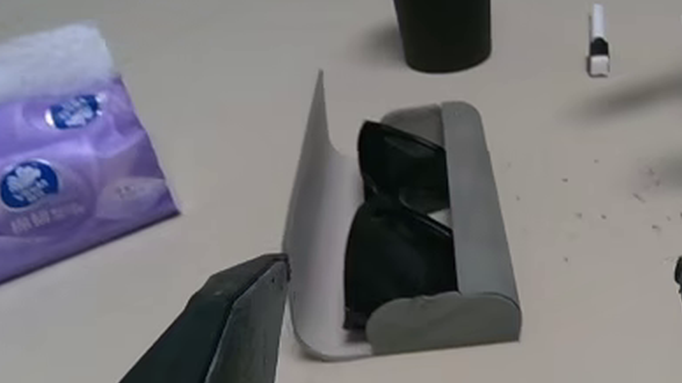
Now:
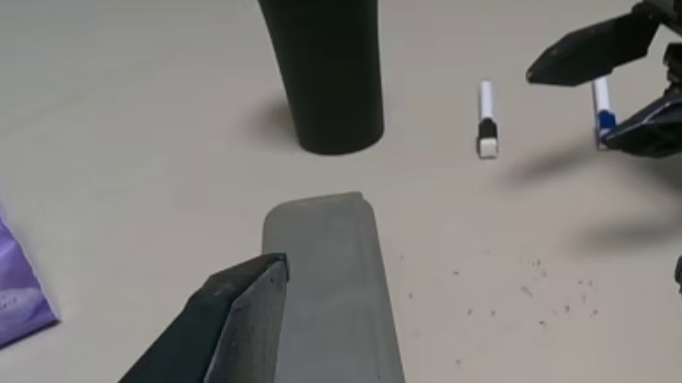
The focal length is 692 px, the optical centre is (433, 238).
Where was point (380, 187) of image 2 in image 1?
[488, 99]
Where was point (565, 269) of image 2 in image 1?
[678, 179]
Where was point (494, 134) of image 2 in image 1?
[606, 52]
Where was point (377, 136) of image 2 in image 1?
[484, 55]
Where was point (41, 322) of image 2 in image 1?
[164, 212]
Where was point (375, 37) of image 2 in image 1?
out of view
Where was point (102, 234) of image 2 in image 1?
[219, 141]
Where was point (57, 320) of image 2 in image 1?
[178, 212]
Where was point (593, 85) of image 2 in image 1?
out of view
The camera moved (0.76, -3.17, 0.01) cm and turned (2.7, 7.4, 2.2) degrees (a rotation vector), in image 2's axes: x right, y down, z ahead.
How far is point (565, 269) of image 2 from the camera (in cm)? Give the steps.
Match in image 1: (678, 179)
Lens distortion: small
With the camera's turn undone = (678, 179) rotated by (-2.7, -7.4, -2.2) degrees = (579, 206)
Parallax in y = 206 - 269 = -63 px
Pixels from centre = 206 - 238 = -32 px
Depth = (focal length · move down - pixels from centre · move ahead) / parallax = (692 · (-3.17) - (-32) · 0.01) / (-63) = (-2193.64 - (-0.32)) / (-63) = -2193.32 / (-63) = 34.8 cm
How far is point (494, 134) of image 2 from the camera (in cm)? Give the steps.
Match in image 1: (606, 52)
Lens distortion: small
With the camera's turn undone = (606, 52) rotated by (-2.7, -7.4, -2.2) degrees = (506, 86)
Parallax in y = 86 - 134 = -48 px
Pixels from centre = 86 - 238 = -152 px
Depth = (focal length · move down - pixels from centre · move ahead) / parallax = (692 · (-3.17) - (-152) · 0.01) / (-48) = (-2193.64 - (-1.52)) / (-48) = -2192.12 / (-48) = 45.7 cm
